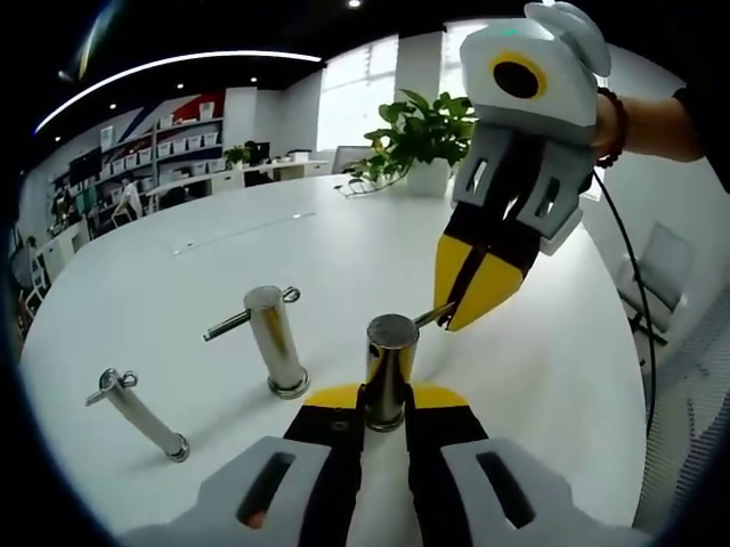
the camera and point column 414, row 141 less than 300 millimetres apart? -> No.
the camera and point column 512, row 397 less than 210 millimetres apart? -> Yes.
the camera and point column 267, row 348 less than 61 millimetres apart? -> No.
